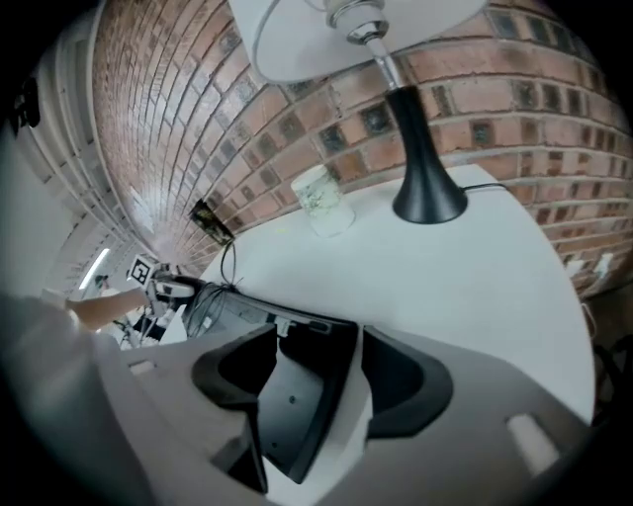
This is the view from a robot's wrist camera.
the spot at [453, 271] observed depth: 100mm
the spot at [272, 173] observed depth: 325mm
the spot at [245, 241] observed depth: 450mm
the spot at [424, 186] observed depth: 135mm
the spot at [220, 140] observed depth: 285mm
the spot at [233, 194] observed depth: 418mm
